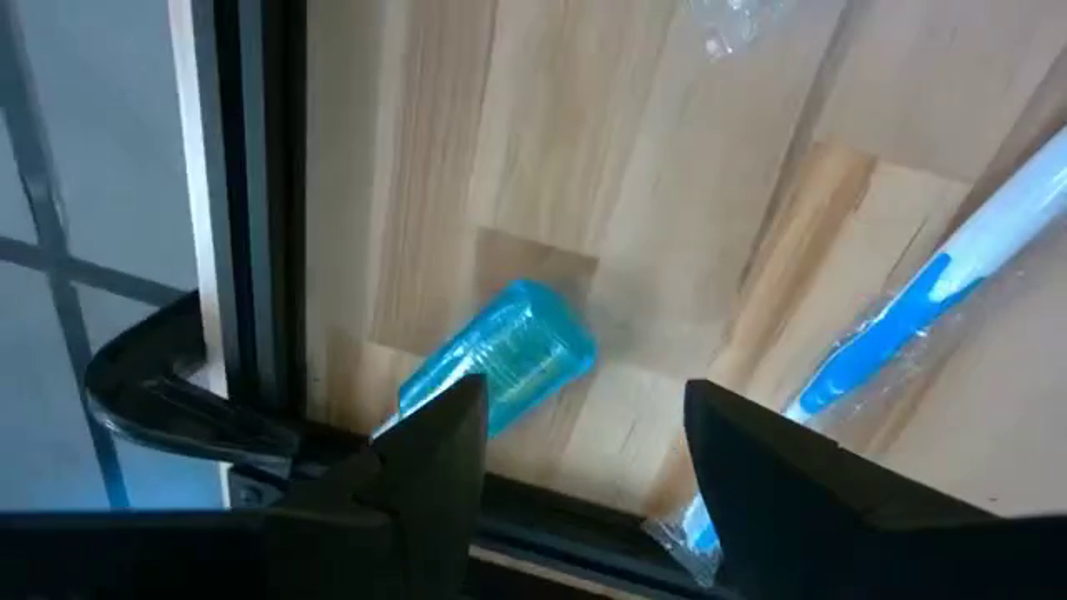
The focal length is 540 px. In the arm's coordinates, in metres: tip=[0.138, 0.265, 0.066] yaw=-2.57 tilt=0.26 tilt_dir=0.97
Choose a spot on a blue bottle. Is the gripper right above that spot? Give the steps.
Blue bottle: pixel (524, 344)
Where the gripper would land: (619, 288)
Gap right in the picture ≈ -0.023 m
Gap up in the picture ≈ -0.010 m
Picture right, in the arm's axes = (cos(yaw), sin(yaw)) = (cos(-2.57), sin(-2.57)) = (-0.841, -0.541)
Picture up, in the arm's axes = (-sin(yaw), cos(yaw)) = (0.541, -0.841)
Move = gap right · picture right + gap up · picture up = -0.023 · (-0.841, -0.541) + (-0.010) · (0.541, -0.841) = (0.014, 0.021) m
Target = tip + move = (0.138, 0.265) + (0.014, 0.021) = (0.152, 0.286) m
Distance to move = √(0.014² + 0.021²) = 0.025 m
Lined up (within 0.02 m)? 0.025 ≥ 0.02, so no
